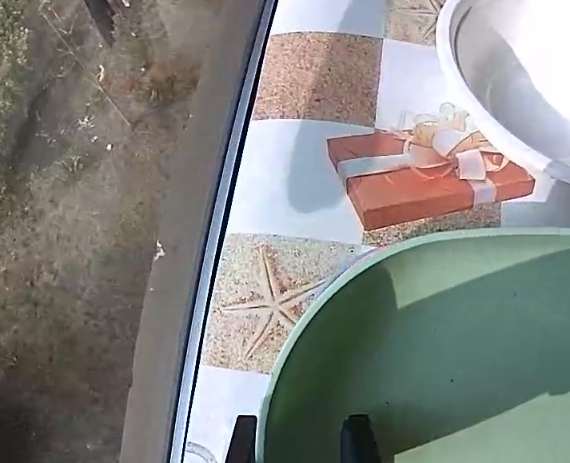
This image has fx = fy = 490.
Q: For this image, is the spot at pixel (x=388, y=165) less than 100 mm away from the camera? Return a boolean.
A: False
Q: What's the depth of the spot at pixel (x=315, y=246) in this frame?
A: Around 216 mm
Q: Point to the checkered patterned cloth, then give the depth in millimetres.
A: (x=312, y=99), 241 mm
